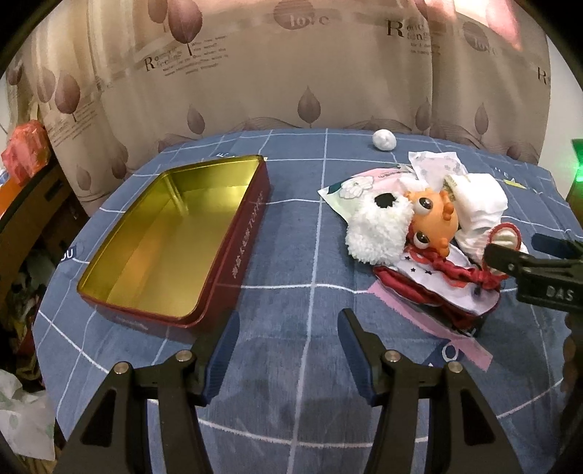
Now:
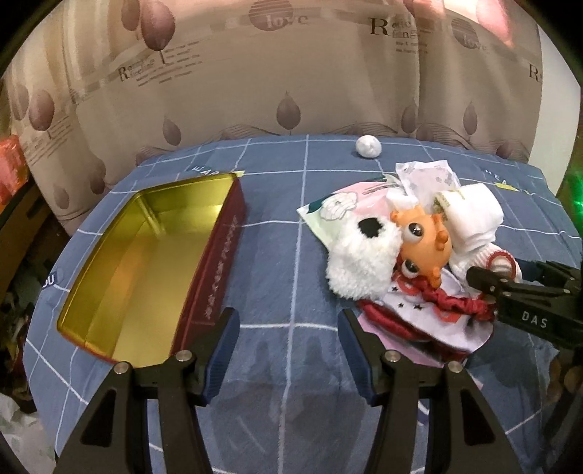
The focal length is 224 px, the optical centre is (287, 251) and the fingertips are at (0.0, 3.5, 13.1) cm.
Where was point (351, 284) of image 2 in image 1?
[368, 248]
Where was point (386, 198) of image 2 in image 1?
[399, 181]
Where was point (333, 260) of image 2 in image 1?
[352, 227]
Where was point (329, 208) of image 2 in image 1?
[348, 189]
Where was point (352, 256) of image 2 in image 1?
[369, 222]
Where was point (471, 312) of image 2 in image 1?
[478, 280]
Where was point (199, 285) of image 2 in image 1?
[226, 251]
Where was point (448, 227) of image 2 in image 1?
[455, 206]
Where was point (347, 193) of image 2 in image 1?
[364, 177]
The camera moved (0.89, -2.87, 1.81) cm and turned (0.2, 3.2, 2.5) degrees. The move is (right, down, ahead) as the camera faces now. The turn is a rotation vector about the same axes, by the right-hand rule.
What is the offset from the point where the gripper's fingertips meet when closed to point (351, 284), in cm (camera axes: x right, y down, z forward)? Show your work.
Same point in image 1: (368, 248)
Lens distortion: small
With the camera's turn undone = (368, 248) rotated by (-0.2, -3.2, -2.5) degrees = (354, 246)
Disparity in y = 246 - 284 = -38 px
Pixels from centre = 246 - 251 = -5 px
Depth = (focal length * move down - pixels from centre * move ahead) / disparity = (224 * (-2.87) - (-5) * 1.81) / (-38) = (-642.88 - (-9.05)) / (-38) = -633.83 / (-38) = 16.7 cm
Right of the camera ≈ 4.9 cm
Down from the camera ≈ 2.6 cm
Offset = (right, down, depth) - fingertips = (4.9, 2.6, 16.7) - (0.0, 3.5, 13.1) = (4.9, -0.9, 3.6) cm
Between the fingers? no
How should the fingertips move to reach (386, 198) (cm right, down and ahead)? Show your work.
Same point in image 1: (399, 181)
Lens distortion: too large to triangulate
Depth by eye ≈ 20.9 cm
Right of the camera ≈ 10.1 cm
Down from the camera ≈ -5.4 cm
Offset = (right, down, depth) - fingertips = (10.1, -5.4, 20.9) - (0.0, 3.5, 13.1) = (10.1, -8.9, 7.8) cm
Between the fingers? no
